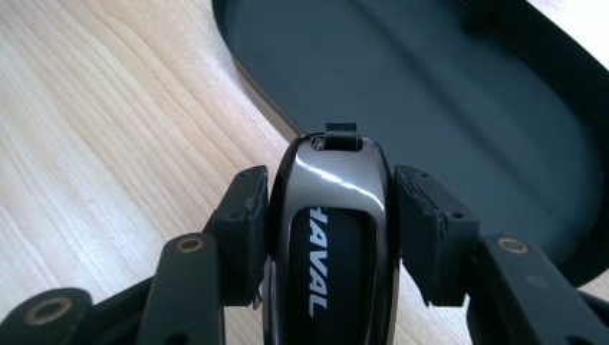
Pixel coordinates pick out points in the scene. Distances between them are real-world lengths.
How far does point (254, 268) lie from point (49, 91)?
23.4cm

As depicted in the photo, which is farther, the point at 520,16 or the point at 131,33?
the point at 131,33

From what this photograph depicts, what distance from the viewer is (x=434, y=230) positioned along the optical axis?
0.228 ft

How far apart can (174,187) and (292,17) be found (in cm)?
14.4

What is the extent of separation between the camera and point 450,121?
207 millimetres

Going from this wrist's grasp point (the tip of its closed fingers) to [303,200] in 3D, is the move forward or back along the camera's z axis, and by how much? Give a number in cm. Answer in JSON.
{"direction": "back", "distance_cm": 3.1}

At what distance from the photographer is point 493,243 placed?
0.065m

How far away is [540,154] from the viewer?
0.201 meters

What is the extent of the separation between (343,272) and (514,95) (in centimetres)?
19.9

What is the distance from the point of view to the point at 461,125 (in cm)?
20.6

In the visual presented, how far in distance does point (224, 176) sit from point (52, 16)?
17.9 centimetres

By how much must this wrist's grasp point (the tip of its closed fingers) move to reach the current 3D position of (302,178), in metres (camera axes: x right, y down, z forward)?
(-0.009, -0.005, -0.030)

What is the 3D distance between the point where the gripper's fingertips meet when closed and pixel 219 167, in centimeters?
11.4

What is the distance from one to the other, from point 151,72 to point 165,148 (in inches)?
2.25

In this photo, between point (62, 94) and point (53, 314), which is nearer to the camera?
point (53, 314)

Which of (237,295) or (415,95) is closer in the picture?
(237,295)

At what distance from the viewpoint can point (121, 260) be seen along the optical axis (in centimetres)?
19.7

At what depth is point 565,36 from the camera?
0.605 ft

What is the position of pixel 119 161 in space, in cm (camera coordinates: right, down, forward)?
(-12.3, -0.7, 20.8)

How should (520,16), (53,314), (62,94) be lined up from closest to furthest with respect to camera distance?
(53,314)
(520,16)
(62,94)

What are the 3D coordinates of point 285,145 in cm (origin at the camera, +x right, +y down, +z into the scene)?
(-1.2, -1.7, 20.7)

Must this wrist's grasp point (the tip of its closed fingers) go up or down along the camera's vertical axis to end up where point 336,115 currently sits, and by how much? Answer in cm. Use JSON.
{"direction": "up", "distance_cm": 4.4}

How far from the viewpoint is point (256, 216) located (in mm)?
77

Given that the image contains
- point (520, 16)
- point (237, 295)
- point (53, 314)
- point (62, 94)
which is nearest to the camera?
point (53, 314)

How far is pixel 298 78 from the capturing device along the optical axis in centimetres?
21.5

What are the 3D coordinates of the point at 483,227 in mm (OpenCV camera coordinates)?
(112, 35, 194)

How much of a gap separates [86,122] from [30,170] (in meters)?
0.048
